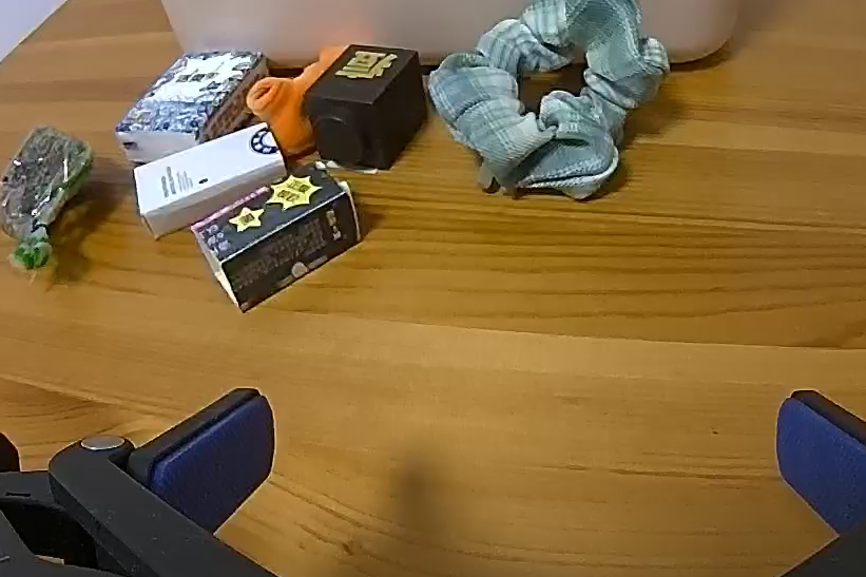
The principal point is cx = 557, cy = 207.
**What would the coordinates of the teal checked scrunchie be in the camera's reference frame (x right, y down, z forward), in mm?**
(7, -24, 276)

